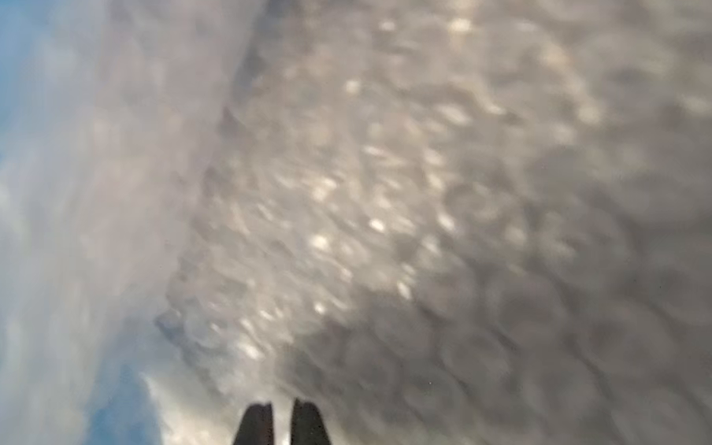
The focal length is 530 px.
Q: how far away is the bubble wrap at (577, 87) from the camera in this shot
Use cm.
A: 6.1 centimetres.
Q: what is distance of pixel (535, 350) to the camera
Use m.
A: 0.081 metres, roughly.
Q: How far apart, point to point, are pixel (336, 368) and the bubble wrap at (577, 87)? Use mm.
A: Around 59 millimetres.
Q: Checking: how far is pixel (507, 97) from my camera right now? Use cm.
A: About 6.3 centimetres from the camera.
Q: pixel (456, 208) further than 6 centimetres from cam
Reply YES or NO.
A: YES
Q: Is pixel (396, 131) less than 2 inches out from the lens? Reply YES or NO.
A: NO
